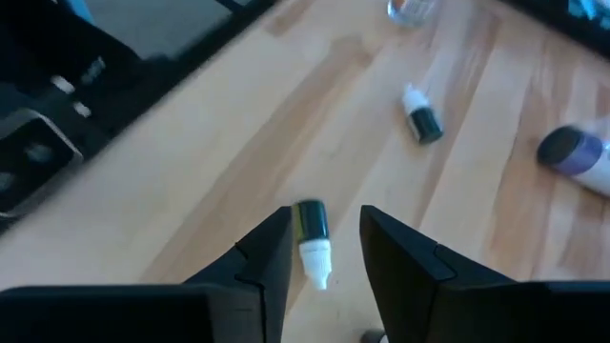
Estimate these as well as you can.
If a person described the small white-cap bottle at (310,222) as being to the left of the purple-capped bottle at (573,151) here, did they get it right?
yes
If a push sent the small white-cap bottle at (310,222) sliding away from the purple-capped bottle at (573,151), which direction would it head from the camera's viewpoint, right or left?
left
Which is nearer to bumping into the top border of the picture: the small white-cap bottle at (310,222) or the purple-capped bottle at (573,151)?
the purple-capped bottle
